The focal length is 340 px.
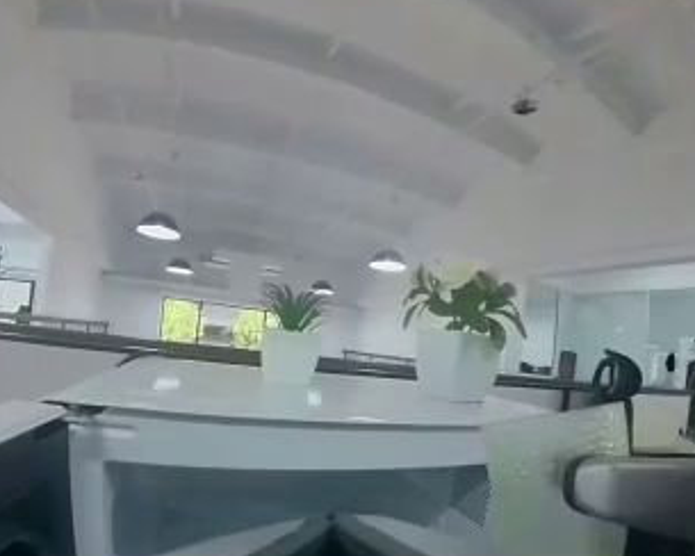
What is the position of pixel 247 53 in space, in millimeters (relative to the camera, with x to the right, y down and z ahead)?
(-880, -2097, 2909)

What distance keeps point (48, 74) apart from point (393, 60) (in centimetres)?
335.4

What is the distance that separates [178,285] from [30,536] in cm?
522.0

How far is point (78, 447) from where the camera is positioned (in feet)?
0.41

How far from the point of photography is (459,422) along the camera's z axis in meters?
0.22

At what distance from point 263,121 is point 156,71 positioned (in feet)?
3.95

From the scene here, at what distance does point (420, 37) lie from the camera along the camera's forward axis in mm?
2645

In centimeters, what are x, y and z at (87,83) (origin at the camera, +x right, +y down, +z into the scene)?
(-257.9, -211.0, 285.1)

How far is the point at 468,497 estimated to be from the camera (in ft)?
0.84

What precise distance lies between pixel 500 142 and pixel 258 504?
411.7 centimetres

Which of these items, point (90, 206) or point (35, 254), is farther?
point (90, 206)

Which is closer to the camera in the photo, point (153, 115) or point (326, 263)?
point (153, 115)

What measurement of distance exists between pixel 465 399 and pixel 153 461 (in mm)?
275

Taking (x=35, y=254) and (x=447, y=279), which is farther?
(x=35, y=254)

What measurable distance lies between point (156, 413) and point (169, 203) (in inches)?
208.81

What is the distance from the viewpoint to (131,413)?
0.14 meters

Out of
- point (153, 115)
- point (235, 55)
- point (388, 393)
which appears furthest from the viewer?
point (153, 115)

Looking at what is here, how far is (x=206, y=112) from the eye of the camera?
3.47 meters

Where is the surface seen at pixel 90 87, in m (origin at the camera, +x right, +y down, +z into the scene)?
(-2.592, -2.088, 2.910)

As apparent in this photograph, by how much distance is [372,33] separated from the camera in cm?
267.2

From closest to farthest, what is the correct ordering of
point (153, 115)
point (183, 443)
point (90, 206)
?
point (183, 443) < point (153, 115) < point (90, 206)

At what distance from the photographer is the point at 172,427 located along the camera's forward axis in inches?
5.90

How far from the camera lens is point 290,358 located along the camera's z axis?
11.08 inches
